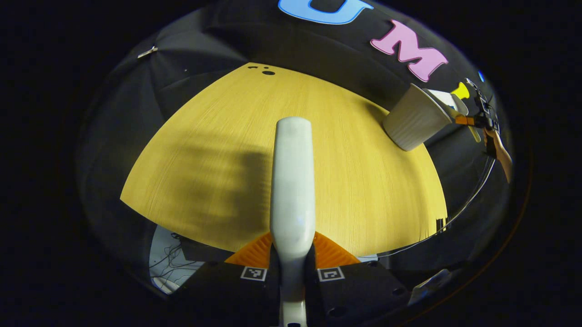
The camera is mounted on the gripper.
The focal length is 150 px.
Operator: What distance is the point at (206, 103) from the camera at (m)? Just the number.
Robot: 0.307
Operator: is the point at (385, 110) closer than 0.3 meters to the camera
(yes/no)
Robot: No
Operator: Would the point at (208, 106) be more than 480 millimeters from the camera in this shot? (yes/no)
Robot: No
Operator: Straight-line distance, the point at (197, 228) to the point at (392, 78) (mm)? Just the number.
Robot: 865
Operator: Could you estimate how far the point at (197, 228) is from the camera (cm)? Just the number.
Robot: 16.6
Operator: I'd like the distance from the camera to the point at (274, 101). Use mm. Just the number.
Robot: 369
